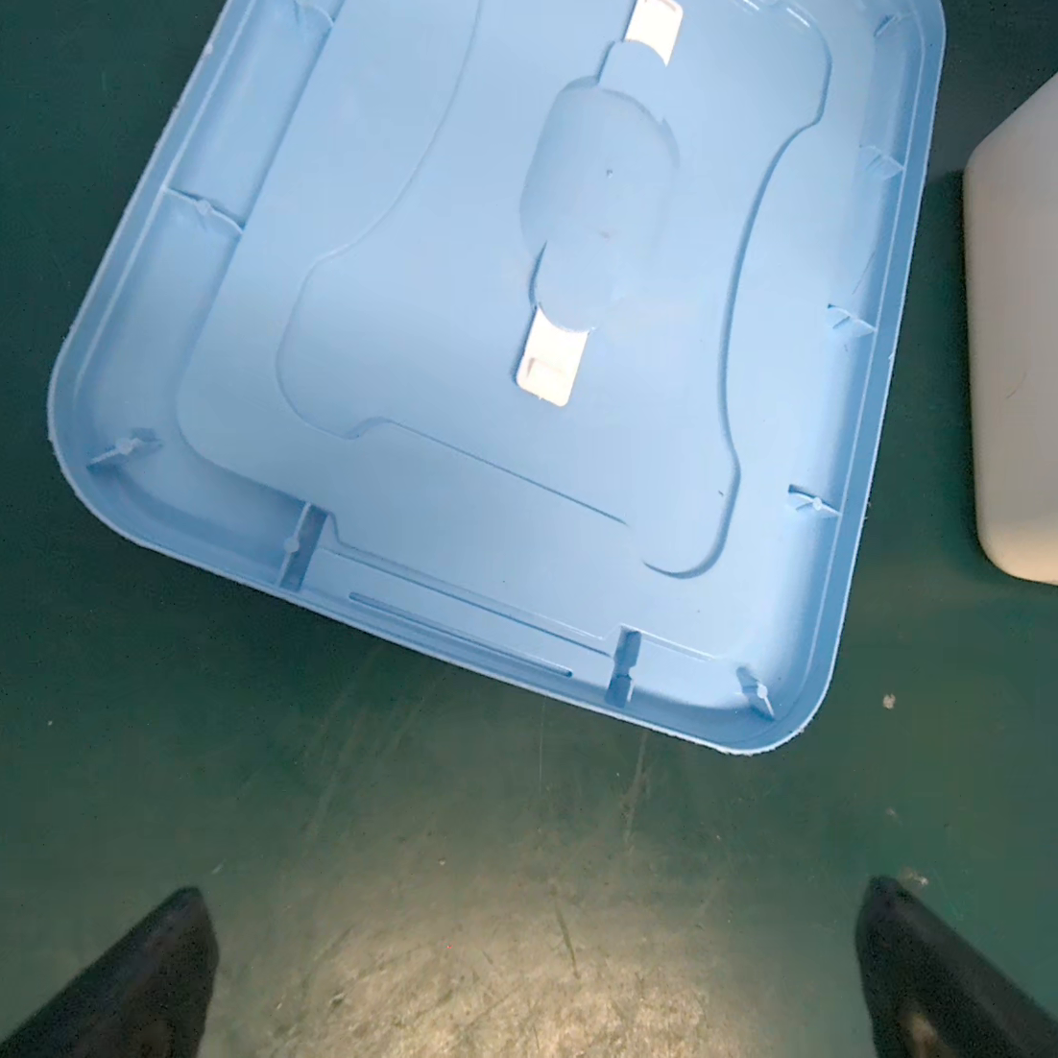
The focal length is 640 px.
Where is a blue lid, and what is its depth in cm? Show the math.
Position in the image: (476, 355)
Edge pixels: (132, 200), (894, 347)
Size in pixels = √((894 - 132)² + (347 - 200)²) = 776 px
Real size ≈ 25.9 cm
Distance from the camera = focal length × real size / size in pixels = 640 × 25.9 / 776 = 21.4 cm
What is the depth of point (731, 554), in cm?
22.4
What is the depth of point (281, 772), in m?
0.177
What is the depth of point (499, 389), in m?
0.205
